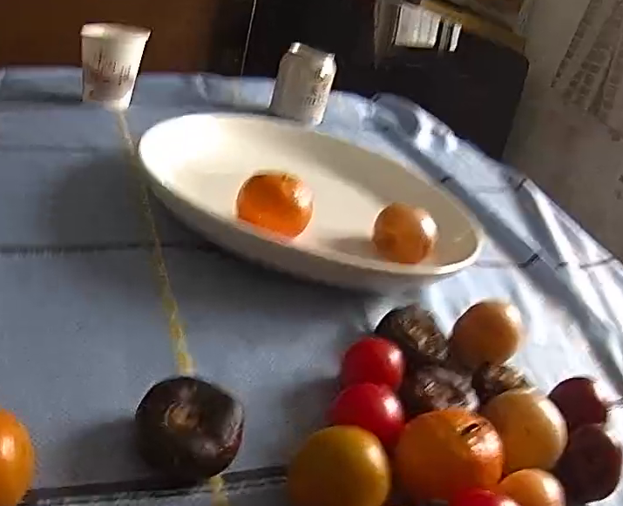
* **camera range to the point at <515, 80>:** 167.9 centimetres
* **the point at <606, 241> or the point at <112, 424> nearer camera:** the point at <112, 424>
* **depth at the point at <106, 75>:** 51.2 centimetres
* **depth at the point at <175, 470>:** 17.1 centimetres
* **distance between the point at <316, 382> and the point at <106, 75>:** 42.0 centimetres
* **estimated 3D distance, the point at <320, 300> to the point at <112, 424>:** 15.0 centimetres
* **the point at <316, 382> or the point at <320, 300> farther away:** the point at <320, 300>
